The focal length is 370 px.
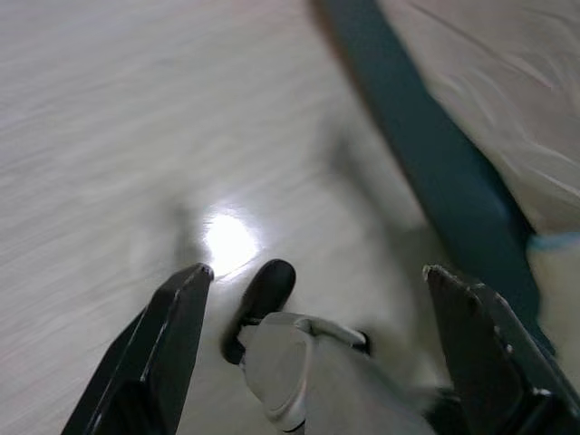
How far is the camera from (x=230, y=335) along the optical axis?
0.58 m

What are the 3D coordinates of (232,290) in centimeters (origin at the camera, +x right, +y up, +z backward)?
(-9.3, -11.9, -59.7)

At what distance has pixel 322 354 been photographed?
0.867 feet

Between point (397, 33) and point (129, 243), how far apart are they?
47.6cm

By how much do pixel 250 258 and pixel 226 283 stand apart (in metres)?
0.06

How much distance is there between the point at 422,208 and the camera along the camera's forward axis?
68.6 cm

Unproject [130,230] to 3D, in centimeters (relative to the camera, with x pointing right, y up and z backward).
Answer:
(-24.9, -2.2, -57.5)

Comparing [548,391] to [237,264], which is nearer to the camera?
[548,391]

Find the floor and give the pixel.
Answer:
(109, 136)

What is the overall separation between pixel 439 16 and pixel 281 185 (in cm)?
34.8

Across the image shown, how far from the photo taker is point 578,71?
28.8 centimetres

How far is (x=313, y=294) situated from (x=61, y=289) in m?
0.39

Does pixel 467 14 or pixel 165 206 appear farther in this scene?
pixel 165 206

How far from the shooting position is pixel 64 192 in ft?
1.85

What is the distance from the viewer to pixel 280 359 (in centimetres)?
30.3

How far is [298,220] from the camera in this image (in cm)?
63.1

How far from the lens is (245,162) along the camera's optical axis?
24.59 inches

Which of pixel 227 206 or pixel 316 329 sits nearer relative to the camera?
pixel 316 329
